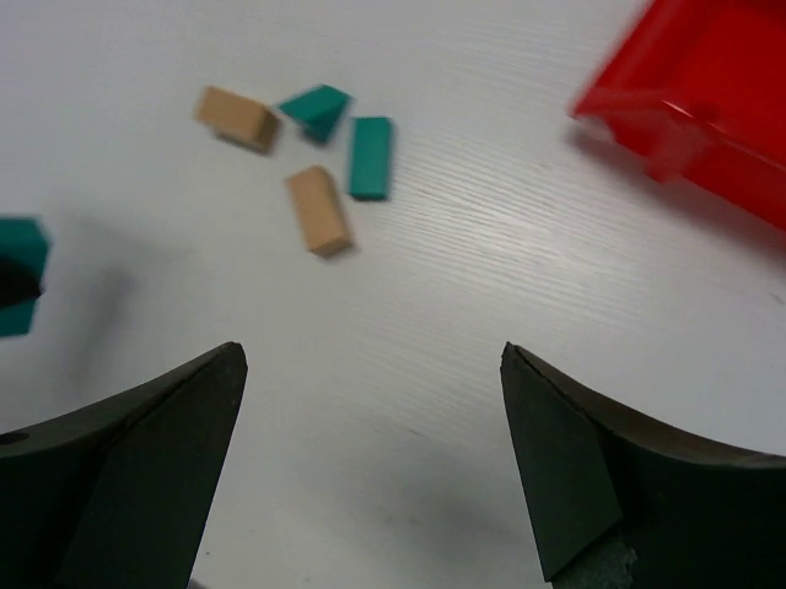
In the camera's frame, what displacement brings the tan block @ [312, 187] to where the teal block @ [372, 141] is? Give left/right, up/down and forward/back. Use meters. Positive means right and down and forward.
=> (+0.037, -0.030, +0.005)
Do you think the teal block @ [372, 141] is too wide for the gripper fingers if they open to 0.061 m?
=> no
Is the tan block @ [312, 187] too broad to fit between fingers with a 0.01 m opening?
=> yes
